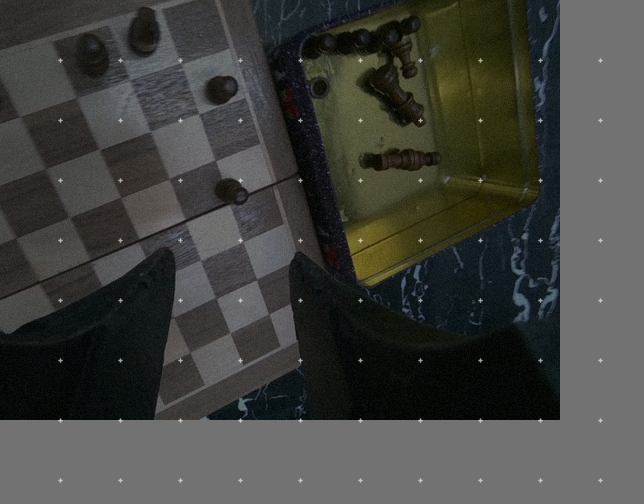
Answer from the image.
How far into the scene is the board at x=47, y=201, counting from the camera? 19.8 centimeters
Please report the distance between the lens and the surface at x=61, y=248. 20.5 centimeters
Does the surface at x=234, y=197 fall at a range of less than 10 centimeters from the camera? No
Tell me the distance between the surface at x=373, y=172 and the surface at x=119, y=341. 26.2 centimeters
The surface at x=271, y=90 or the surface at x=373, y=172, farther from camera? The surface at x=373, y=172
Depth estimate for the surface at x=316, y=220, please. 27.5 centimeters
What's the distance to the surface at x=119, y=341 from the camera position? 7.4 centimeters
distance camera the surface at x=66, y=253 20.7 centimeters
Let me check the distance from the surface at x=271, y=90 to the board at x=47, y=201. 14.8 centimeters
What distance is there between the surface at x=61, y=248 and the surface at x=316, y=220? 16.7 centimeters
